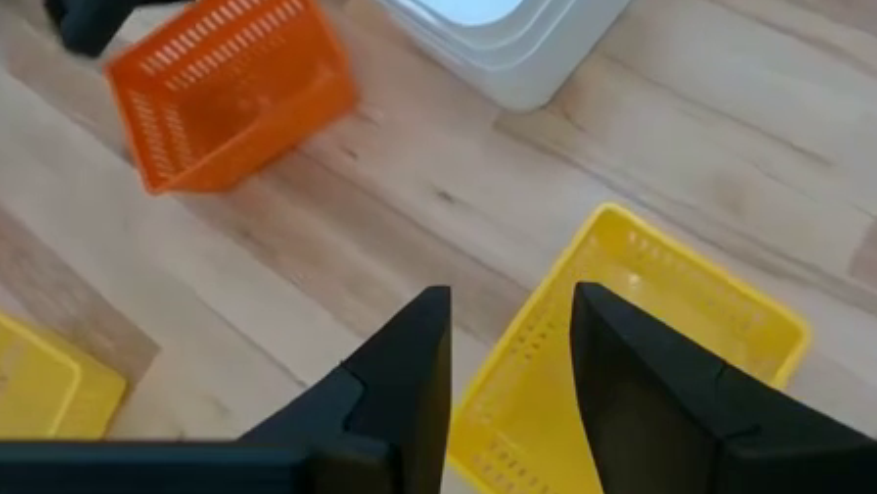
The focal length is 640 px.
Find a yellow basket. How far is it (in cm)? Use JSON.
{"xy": [517, 451], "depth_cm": 35.5}
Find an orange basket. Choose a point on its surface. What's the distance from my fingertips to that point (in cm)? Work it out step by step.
Where the fingertips would meet: at (514, 316), depth ≈ 10.9 cm
Orange basket: at (231, 83), depth ≈ 47.3 cm
Ahead = object depth − fingertip depth = 47.3 − 10.9 = 36.4 cm
Right of the fingertips ≈ -17.4 cm
Down from the fingertips ≈ -11.0 cm
Straight-line distance = √(ahead² + right² + down²) = √(36.4² + (-17.4)² + (-11.0)²) = 41.8 cm
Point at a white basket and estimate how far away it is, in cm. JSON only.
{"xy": [521, 81], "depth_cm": 37.0}
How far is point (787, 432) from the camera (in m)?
0.060
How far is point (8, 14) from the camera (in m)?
0.578
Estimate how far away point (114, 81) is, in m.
0.427
